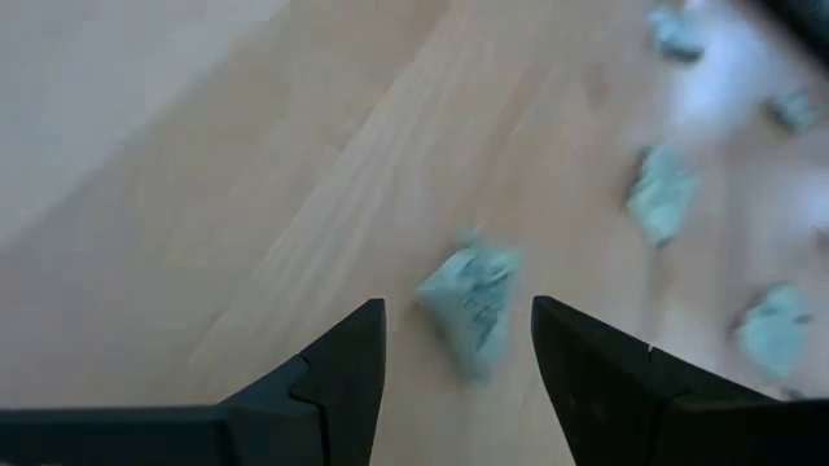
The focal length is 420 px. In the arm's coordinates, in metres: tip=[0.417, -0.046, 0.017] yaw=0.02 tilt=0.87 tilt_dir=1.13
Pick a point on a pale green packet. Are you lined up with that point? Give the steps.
Pale green packet: at (469, 300)
Where the gripper would land if lowered vertically: (421, 324)
Gap right in the picture ≈ 0.013 m
Gap up in the picture ≈ 0.008 m
Picture right, in the arm's axes = (cos(yaw), sin(yaw)) = (cos(0.02), sin(0.02)) = (1.000, 0.020)
Picture up, in the arm's axes = (-sin(yaw), cos(yaw)) = (-0.020, 1.000)
Move = gap right × picture right + gap up × picture up = 0.013 × (1.000, 0.020) + 0.008 × (-0.020, 1.000) = (0.013, 0.008) m
New position = tip + move = (0.417, -0.046) + (0.013, 0.008) = (0.430, -0.038) m
Length of the move = √(0.013² + 0.008²) = 0.015 m
Lined up (within 0.02 m)? 0.015 < 0.02, so yes
